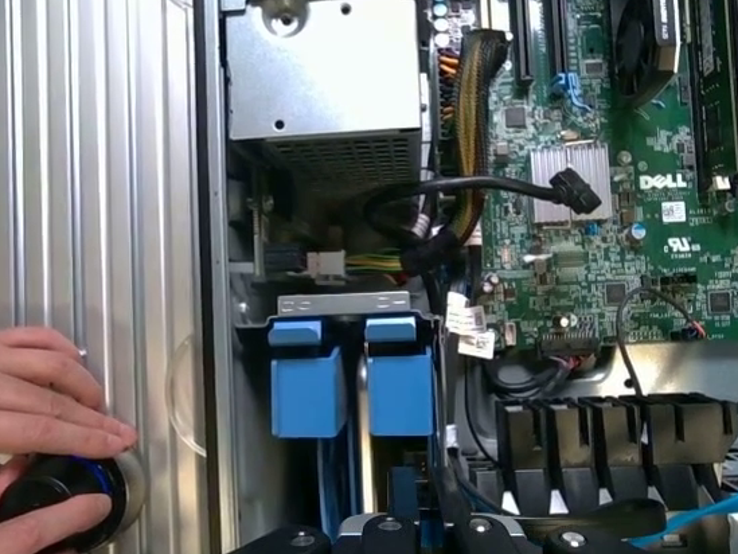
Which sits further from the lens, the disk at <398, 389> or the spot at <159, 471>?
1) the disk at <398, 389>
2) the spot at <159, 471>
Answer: 2) the spot at <159, 471>
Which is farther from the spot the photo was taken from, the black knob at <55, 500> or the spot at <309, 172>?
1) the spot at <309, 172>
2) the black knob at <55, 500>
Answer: 2) the black knob at <55, 500>
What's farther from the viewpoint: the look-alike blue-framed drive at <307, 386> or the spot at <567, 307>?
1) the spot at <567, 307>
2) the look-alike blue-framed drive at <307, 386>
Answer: 1) the spot at <567, 307>
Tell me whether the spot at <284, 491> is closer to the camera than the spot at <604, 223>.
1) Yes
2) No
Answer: 1) Yes
